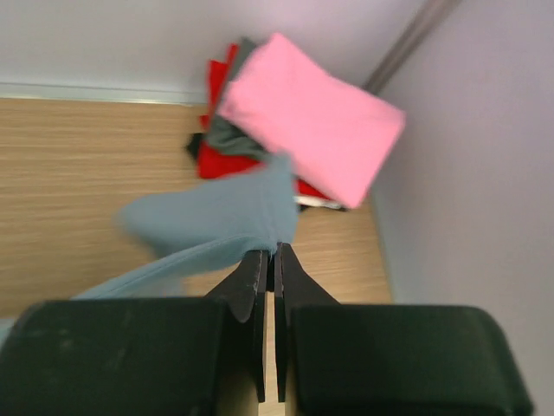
In this image, the depth of the spot at pixel (392, 58) is roughly 0.614 m.
Between the spot at pixel (302, 41) and the spot at pixel (68, 290), the nearer to the camera turns out to be the spot at pixel (68, 290).
Depth-wise, of the spot at pixel (399, 274) and the spot at pixel (52, 48), the nearer is the spot at pixel (52, 48).
The spot at pixel (302, 41) and the spot at pixel (392, 58) are 0.176 m apart.
